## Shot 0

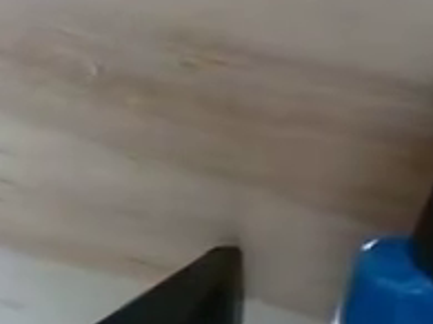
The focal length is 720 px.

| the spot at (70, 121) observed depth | 10.5 centimetres |
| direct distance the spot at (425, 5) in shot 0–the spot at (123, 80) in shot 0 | 4.2 centimetres |
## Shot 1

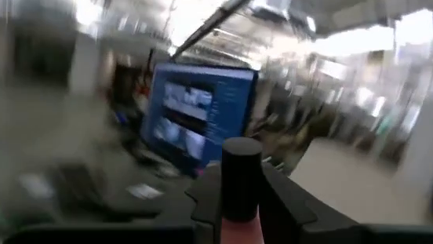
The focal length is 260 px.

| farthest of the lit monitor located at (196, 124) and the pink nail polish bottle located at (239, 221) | the lit monitor |
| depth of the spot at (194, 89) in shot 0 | 10.0 centimetres |
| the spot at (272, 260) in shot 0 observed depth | 10.7 centimetres |
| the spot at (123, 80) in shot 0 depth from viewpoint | 10.1 centimetres |
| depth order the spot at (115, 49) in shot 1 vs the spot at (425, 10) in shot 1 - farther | the spot at (115, 49) in shot 1 |
